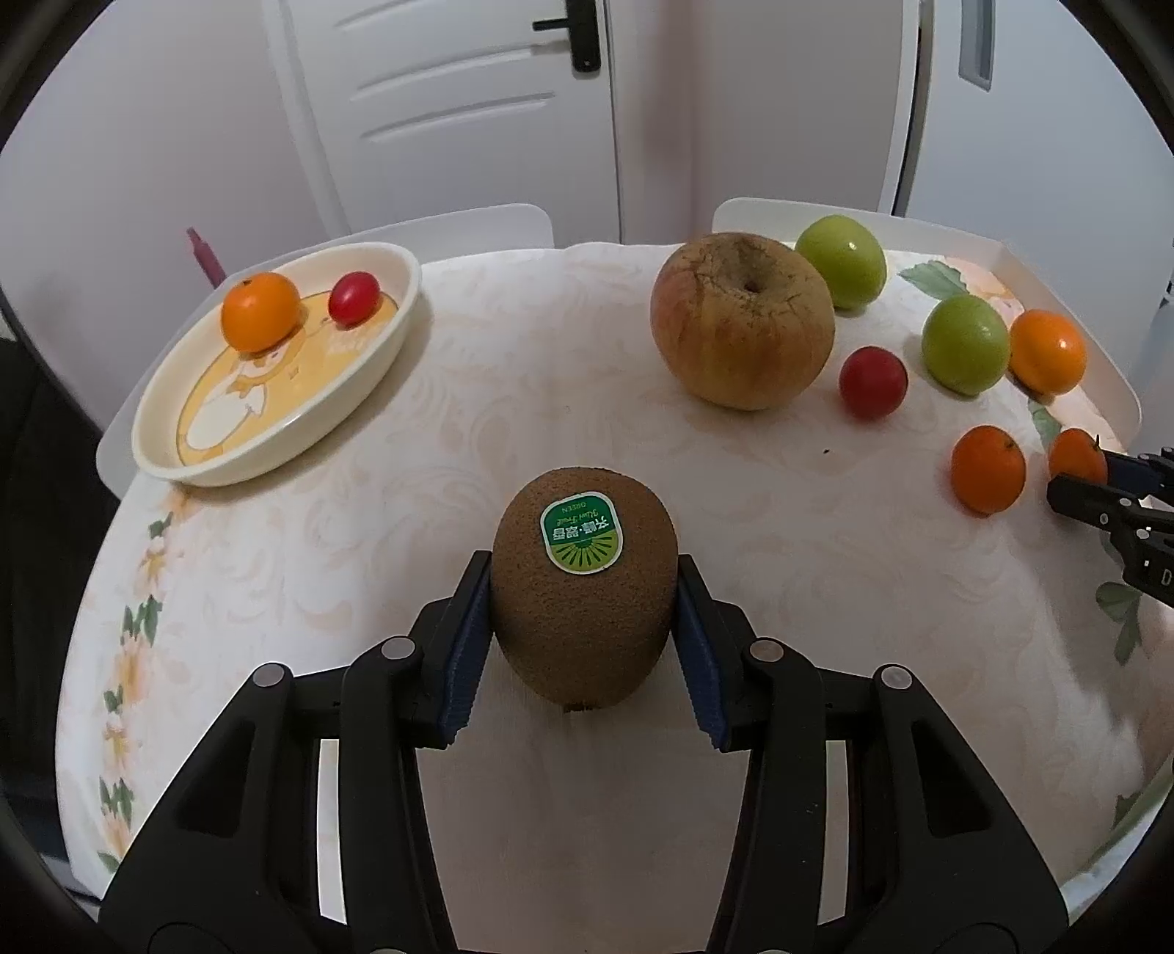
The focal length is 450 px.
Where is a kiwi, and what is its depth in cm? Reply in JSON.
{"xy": [585, 630], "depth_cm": 9.0}
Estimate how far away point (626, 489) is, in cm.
11.0
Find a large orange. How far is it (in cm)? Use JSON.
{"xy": [263, 310], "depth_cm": 20.9}
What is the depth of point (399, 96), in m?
0.76
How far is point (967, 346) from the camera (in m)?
0.15
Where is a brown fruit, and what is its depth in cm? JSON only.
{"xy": [743, 319], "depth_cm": 13.4}
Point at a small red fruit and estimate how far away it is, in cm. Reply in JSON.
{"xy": [874, 379], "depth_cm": 15.4}
